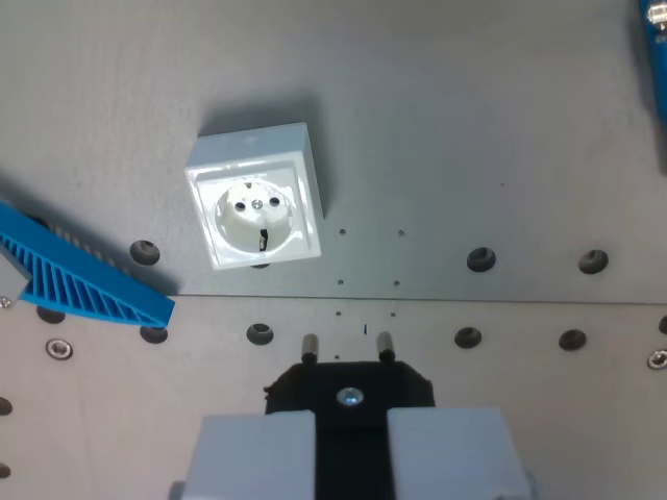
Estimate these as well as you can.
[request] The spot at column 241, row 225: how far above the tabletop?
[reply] 3.8 cm
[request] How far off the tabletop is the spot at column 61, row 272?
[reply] 2.6 cm
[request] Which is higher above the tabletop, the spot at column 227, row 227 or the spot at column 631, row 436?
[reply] the spot at column 227, row 227
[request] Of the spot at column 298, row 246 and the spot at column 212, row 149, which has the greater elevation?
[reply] the spot at column 298, row 246
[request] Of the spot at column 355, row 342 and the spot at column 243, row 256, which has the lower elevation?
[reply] the spot at column 355, row 342
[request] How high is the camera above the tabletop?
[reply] 34.6 cm
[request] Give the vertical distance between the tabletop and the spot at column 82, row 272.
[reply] 2.8 cm
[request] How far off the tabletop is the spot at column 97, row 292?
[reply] 2.6 cm
